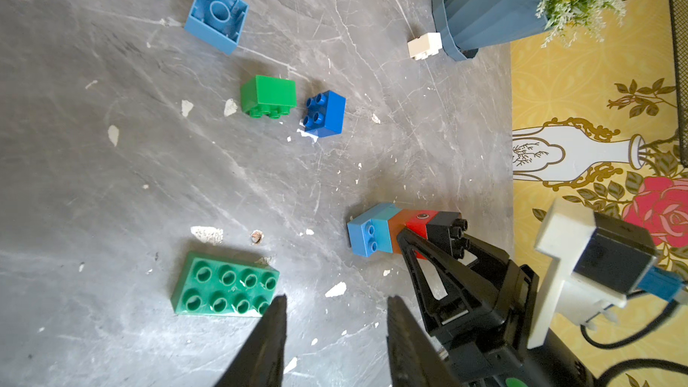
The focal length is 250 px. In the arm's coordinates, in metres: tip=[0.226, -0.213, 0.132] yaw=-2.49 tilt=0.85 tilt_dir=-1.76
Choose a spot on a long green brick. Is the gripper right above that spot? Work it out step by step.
Long green brick: pixel (224, 286)
Where the gripper would land: (226, 248)
Gap right in the image: about -0.007 m
Gap up in the image: about -0.020 m
Image right, in the arm's axes = (cos(yaw), sin(yaw)) = (cos(-2.49), sin(-2.49)) = (-0.795, -0.606)
Image up, in the arm's axes = (-sin(yaw), cos(yaw)) = (0.606, -0.795)
Move = gap right * image right + gap up * image up = -0.007 * (-0.795, -0.606) + (-0.020) * (0.606, -0.795) = (-0.007, 0.020) m
Target = tip + move = (0.226, -0.213) + (-0.007, 0.020) = (0.219, -0.193) m
Distance to move = sqrt((-0.007)^2 + 0.020^2) = 0.021 m
Lined up (within 0.02 m)? 0.021 >= 0.02, so no
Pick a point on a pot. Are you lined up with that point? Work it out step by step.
Pot: pixel (486, 6)
Where the gripper would land: (226, 248)
Gap right in the image: about 0.312 m
Gap up in the image: about 0.269 m
Image right, in the arm's axes = (cos(yaw), sin(yaw)) = (cos(-2.49), sin(-2.49)) = (-0.795, -0.606)
Image up, in the arm's axes = (-sin(yaw), cos(yaw)) = (0.606, -0.795)
Move = gap right * image right + gap up * image up = 0.312 * (-0.795, -0.606) + 0.269 * (0.606, -0.795) = (-0.085, -0.403) m
Target = tip + move = (0.226, -0.213) + (-0.085, -0.403) = (0.141, -0.616) m
Distance to move = sqrt((-0.085)^2 + (-0.403)^2) = 0.412 m
Lined up (within 0.02 m)? 0.412 >= 0.02, so no
